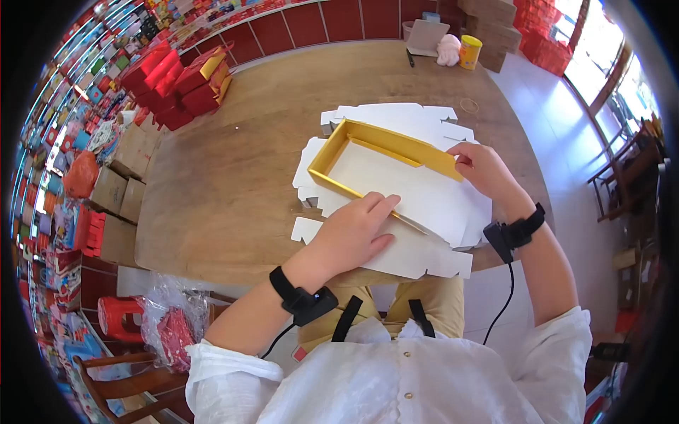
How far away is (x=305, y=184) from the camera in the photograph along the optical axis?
41.1 centimetres

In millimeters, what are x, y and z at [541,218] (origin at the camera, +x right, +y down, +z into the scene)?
(275, 5, 206)

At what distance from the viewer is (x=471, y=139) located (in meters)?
0.39

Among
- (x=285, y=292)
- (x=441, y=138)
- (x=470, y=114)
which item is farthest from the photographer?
(x=470, y=114)

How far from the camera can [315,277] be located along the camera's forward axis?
0.26 m

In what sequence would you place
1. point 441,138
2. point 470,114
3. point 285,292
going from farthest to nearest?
point 470,114
point 441,138
point 285,292

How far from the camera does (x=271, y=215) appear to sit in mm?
443

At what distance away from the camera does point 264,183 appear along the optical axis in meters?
0.47

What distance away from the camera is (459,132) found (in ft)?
1.32

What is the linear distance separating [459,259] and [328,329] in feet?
1.04

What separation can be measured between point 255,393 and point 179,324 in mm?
691

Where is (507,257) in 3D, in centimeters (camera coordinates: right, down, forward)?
(26.2, 6.7, 26.6)

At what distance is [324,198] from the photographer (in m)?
0.39

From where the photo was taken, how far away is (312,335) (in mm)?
448

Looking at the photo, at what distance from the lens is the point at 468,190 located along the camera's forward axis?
0.34 m

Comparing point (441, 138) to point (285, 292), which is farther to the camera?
point (441, 138)

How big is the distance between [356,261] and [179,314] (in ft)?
2.62

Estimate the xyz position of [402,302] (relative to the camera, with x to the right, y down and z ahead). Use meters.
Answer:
(0.164, 0.240, 0.548)

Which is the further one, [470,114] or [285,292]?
[470,114]

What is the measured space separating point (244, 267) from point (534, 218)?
522 mm

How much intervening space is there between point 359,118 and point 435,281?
460 mm

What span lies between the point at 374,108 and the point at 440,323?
0.53 meters
